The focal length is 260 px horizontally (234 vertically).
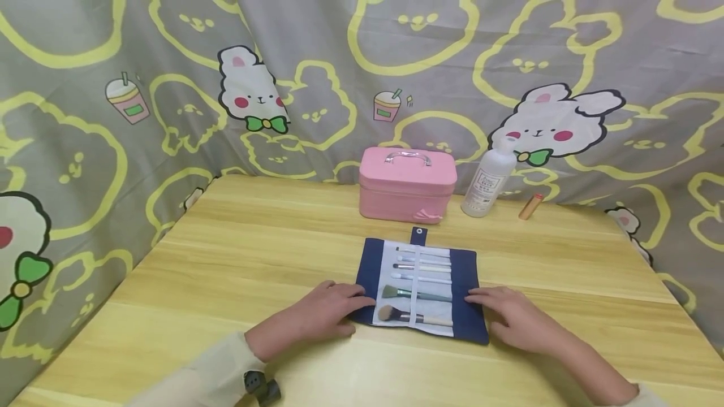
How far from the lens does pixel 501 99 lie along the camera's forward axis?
0.50 meters

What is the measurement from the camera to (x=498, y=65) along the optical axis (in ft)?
1.49

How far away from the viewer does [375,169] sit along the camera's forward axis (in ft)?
1.75

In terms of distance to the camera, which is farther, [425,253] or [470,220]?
[470,220]

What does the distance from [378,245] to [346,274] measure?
0.10 m

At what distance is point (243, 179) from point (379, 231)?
40.7 centimetres

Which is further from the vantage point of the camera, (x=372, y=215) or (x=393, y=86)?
(x=372, y=215)

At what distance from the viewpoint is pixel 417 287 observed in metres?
0.47

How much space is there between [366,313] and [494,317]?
0.664 feet

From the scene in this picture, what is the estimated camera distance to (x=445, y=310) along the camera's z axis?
0.45 m

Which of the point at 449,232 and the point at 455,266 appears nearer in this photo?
the point at 455,266

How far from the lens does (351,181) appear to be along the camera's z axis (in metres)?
0.69

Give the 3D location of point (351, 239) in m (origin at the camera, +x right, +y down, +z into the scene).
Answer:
(-0.023, 0.082, 0.563)

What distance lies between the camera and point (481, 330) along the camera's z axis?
0.42 meters

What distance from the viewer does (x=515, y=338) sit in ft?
1.17

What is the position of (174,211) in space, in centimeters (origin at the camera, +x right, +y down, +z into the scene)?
(-41.6, 1.7, 58.4)

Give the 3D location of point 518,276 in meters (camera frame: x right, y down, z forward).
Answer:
(0.297, 0.152, 0.499)

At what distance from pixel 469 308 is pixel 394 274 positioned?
5.51 inches

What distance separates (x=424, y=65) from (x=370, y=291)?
1.488 feet

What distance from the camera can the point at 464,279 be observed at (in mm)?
491

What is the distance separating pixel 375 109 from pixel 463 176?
0.27 meters
